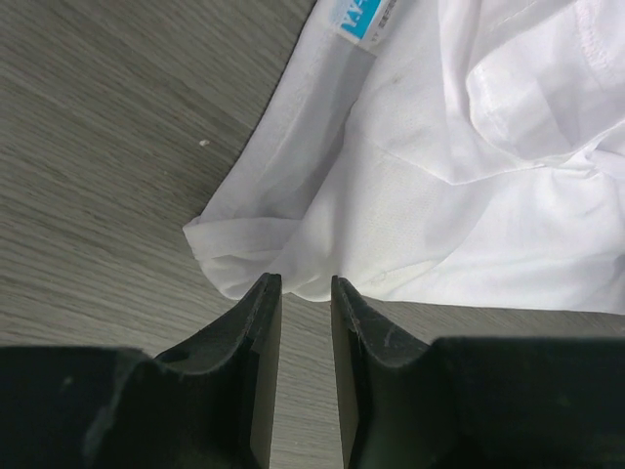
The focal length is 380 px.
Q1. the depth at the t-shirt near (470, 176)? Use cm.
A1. 19.4cm

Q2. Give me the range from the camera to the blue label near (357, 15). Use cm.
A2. 14.8cm

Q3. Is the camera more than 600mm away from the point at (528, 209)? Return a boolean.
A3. False

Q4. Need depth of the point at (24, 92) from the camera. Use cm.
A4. 12.0cm

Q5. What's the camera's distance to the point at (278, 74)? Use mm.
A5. 150mm

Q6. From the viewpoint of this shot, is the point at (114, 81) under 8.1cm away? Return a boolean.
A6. False

